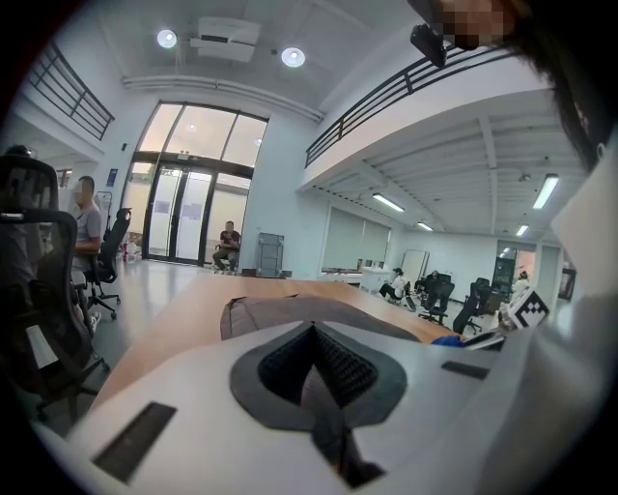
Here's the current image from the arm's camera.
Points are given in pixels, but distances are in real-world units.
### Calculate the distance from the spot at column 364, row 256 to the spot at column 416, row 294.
Straight line: 2382 mm.

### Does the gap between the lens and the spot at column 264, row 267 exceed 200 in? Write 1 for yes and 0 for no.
0

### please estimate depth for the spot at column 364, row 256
The depth is 5316 mm.

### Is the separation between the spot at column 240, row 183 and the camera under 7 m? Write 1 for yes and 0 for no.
1

